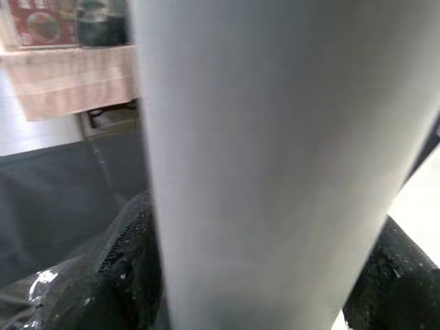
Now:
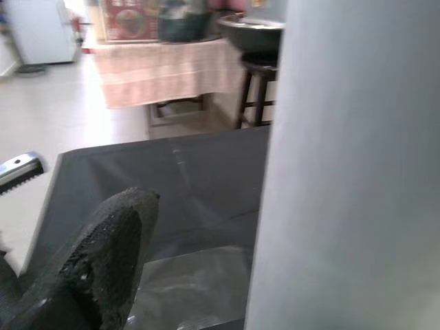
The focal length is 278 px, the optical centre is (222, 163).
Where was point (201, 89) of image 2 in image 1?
[133, 94]
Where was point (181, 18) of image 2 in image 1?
[101, 21]
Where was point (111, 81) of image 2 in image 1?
[29, 91]
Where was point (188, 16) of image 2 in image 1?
[109, 19]
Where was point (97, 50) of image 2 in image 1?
[6, 58]
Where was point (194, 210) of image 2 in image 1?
[115, 206]
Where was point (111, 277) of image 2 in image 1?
on the gripper
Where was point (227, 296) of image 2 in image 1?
hidden
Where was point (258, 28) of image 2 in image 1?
hidden
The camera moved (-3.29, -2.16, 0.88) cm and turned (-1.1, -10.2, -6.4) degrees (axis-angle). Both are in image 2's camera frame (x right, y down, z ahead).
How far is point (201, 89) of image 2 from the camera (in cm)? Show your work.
Same point in image 1: (133, 94)
Lens distortion: small
With the camera's turn undone = (133, 94) rotated by (1.1, 10.2, 6.4) degrees = (193, 84)
Shift in x = 193 − 201 = -8 px, too small to triangulate
Depth by eye ≈ 99.2 cm
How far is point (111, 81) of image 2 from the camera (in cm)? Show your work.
Same point in image 1: (29, 91)
Lens distortion: small
With the camera's turn undone = (29, 91) rotated by (1.1, 10.2, 6.4) degrees = (102, 76)
Shift in x = 102 − 111 = -9 px, too small to triangulate
Depth by eye ≈ 84.7 cm
